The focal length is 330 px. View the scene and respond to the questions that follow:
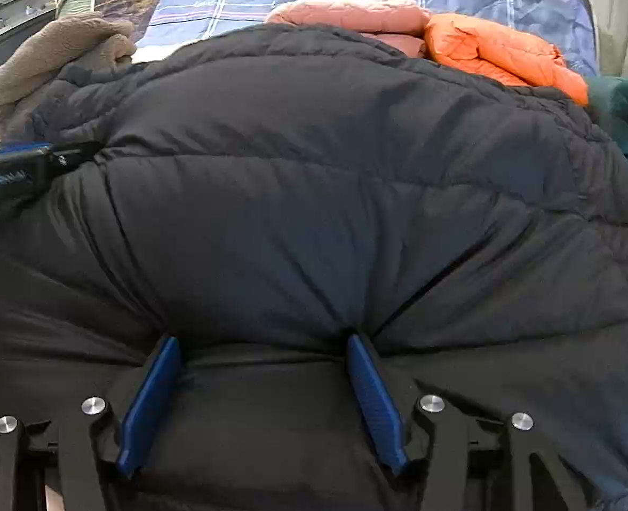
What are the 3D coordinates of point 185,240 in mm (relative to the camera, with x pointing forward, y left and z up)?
(111, 45, 6)

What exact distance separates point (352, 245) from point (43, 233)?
130 millimetres

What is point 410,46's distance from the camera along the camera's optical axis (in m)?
0.34

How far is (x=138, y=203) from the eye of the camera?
11.4 centimetres

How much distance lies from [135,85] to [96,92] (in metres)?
0.06

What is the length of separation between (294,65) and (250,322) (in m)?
0.11

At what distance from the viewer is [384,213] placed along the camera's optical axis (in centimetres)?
11.4

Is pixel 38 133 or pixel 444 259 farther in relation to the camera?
pixel 38 133

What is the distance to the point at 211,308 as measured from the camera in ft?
0.36

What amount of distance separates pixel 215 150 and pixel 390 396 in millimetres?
105

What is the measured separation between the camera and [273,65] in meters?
0.13

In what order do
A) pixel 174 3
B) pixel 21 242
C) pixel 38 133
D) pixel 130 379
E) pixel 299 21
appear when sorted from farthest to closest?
pixel 174 3
pixel 299 21
pixel 38 133
pixel 21 242
pixel 130 379

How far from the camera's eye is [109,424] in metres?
0.06

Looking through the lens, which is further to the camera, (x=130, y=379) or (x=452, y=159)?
(x=452, y=159)

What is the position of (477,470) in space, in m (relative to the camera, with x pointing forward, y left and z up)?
(0.060, -0.042, -0.051)

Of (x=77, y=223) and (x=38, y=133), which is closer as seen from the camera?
(x=77, y=223)

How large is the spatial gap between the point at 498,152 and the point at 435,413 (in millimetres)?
104

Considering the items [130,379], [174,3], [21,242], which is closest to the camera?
[130,379]

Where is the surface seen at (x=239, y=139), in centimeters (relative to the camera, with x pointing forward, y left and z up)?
(11.9, 2.8, 4.5)

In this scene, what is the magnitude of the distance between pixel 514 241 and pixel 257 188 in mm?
101

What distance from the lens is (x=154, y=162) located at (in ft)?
0.39

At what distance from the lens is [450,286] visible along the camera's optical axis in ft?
0.36

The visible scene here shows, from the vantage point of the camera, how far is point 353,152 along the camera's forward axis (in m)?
0.12
